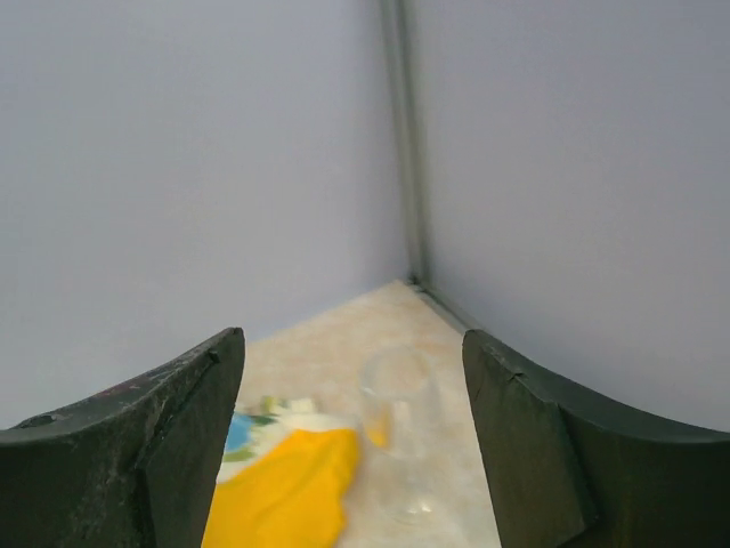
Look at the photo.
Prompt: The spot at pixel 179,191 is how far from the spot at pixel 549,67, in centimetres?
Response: 44.3 cm

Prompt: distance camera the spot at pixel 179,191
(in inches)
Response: 22.3 in

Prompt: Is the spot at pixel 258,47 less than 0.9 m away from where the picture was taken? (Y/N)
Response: Y

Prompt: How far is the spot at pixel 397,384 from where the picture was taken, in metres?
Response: 0.569 m

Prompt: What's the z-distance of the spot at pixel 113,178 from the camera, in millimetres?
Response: 524 mm

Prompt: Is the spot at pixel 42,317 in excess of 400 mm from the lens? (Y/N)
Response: Y

